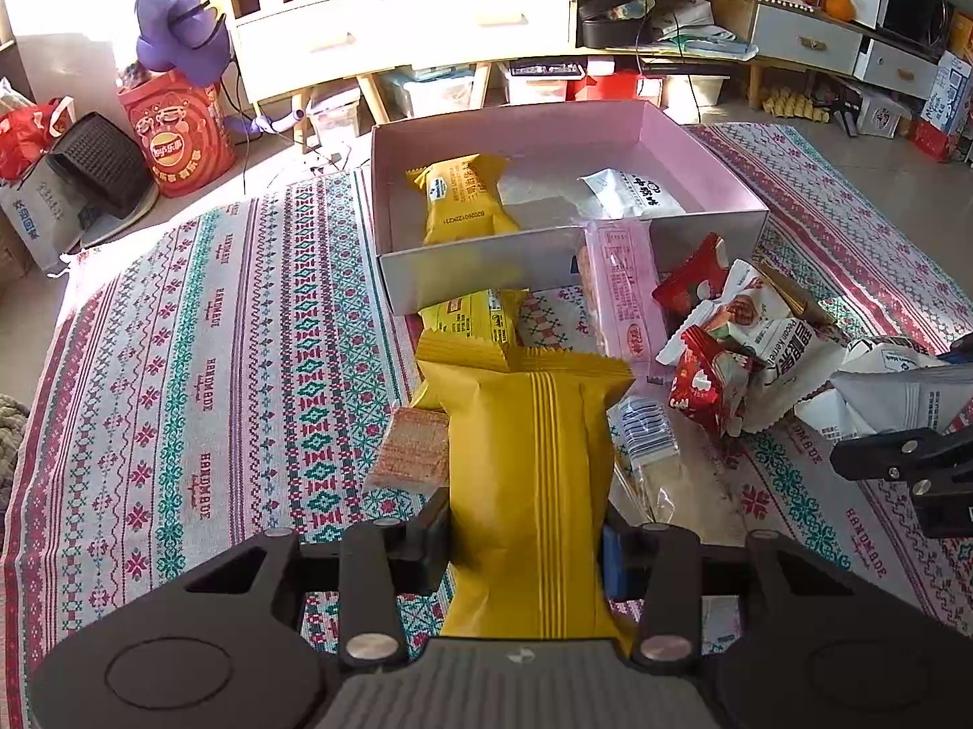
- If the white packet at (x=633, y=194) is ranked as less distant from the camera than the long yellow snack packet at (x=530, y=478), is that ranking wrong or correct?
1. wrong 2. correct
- 1
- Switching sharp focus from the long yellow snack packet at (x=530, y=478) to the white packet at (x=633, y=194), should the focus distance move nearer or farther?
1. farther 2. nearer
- 1
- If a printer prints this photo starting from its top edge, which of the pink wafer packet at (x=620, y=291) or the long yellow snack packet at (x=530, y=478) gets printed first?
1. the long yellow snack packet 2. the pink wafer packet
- 2
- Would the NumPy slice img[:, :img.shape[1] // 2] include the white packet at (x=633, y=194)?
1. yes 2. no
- 2
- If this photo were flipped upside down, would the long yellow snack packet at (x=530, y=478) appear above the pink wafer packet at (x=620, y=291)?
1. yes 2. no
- 1
